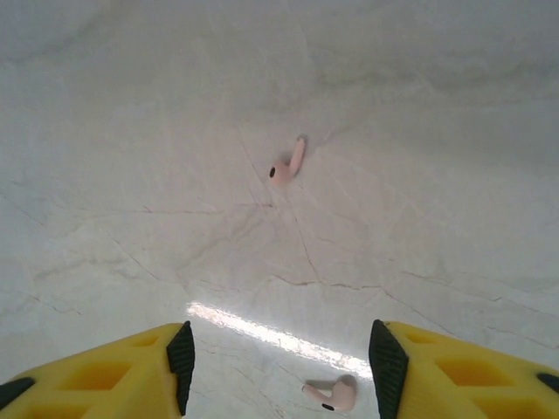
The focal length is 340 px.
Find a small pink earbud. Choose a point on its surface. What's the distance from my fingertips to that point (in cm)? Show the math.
Where the fingertips would meet: pixel (280, 340), depth ≈ 9.3 cm
Small pink earbud: pixel (282, 174), depth ≈ 20.9 cm
Ahead = object depth − fingertip depth = 20.9 − 9.3 = 11.6 cm
Right of the fingertips ≈ 0.3 cm
Down from the fingertips ≈ -5.7 cm
Straight-line distance = √(ahead² + right² + down²) = √(11.6² + 0.3² + (-5.7)²) = 12.9 cm
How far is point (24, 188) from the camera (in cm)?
29.8
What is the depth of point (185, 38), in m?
0.236
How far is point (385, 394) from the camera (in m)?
0.081
